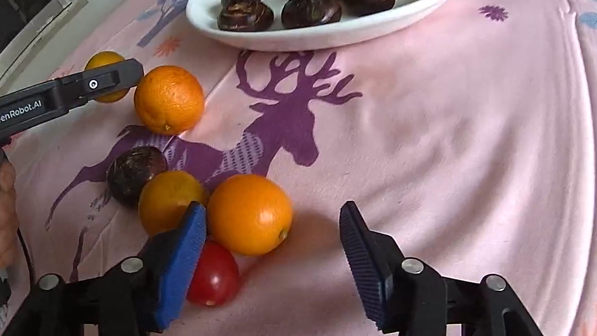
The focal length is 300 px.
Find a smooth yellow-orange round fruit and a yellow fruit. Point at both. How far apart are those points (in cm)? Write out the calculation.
Smooth yellow-orange round fruit: pixel (249, 212), depth ≈ 11.4 cm
Yellow fruit: pixel (165, 196), depth ≈ 13.0 cm
Difference across the image ≈ 4.1 cm
Depth difference = 13.0 - 11.4 = 1.6 cm
Straight-line distance = √(difference across the image² + depth difference²) = √(4.1² + 1.6²) = 4.4 cm
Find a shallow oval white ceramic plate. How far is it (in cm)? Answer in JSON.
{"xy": [270, 41], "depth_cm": 17.6}
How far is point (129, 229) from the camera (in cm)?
16.4
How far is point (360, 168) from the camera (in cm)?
14.2
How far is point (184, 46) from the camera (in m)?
0.275
